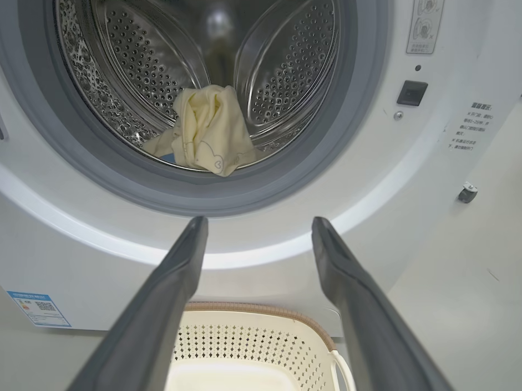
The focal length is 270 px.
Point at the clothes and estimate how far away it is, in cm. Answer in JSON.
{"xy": [206, 131], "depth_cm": 37.6}
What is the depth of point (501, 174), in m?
1.158
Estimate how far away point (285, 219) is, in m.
0.345
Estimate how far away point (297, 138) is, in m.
0.322
